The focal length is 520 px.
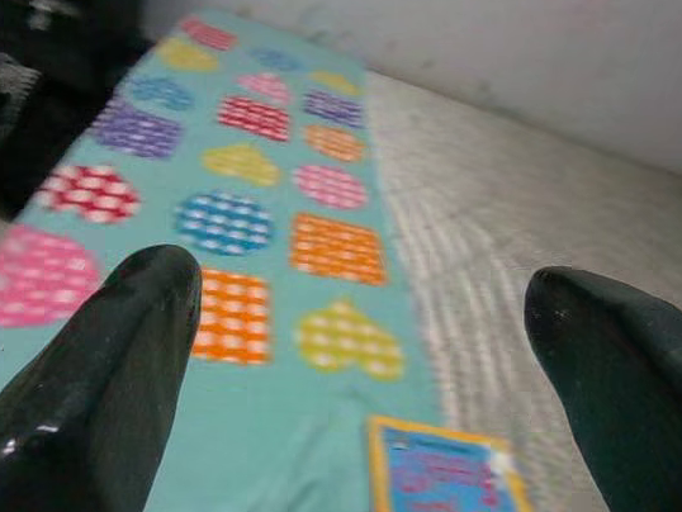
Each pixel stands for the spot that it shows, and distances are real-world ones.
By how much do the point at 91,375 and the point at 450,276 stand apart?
28.74 inches

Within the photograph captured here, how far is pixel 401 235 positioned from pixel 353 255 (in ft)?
0.40

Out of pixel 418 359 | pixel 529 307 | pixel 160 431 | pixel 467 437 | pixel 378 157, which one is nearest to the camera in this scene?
pixel 160 431

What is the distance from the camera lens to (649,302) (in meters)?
0.08

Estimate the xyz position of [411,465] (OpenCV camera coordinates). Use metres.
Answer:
(0.064, 0.192, 0.473)

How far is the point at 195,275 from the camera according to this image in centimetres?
9.9

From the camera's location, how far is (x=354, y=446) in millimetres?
471

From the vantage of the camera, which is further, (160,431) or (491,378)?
(491,378)

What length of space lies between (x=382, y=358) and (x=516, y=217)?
21.90 inches

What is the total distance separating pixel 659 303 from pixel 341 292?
57.7cm

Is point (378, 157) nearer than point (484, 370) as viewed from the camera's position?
No

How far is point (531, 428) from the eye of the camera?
22.80 inches

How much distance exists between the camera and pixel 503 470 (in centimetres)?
51.0

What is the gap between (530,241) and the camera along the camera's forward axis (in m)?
0.95

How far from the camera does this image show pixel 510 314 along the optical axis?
2.425 feet

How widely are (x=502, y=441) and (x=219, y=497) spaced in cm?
30.5

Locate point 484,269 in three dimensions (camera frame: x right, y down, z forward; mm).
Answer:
(226, 21, 814)

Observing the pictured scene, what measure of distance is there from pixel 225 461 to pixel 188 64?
0.84 metres

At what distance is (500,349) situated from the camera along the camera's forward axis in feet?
2.20

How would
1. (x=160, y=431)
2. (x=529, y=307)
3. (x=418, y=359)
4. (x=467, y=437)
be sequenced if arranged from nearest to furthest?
(x=160, y=431) → (x=529, y=307) → (x=467, y=437) → (x=418, y=359)

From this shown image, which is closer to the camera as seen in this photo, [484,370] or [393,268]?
[484,370]

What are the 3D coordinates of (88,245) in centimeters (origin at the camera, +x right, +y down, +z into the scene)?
(-27.8, -1.2, 56.2)

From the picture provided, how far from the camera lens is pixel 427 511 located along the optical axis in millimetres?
443
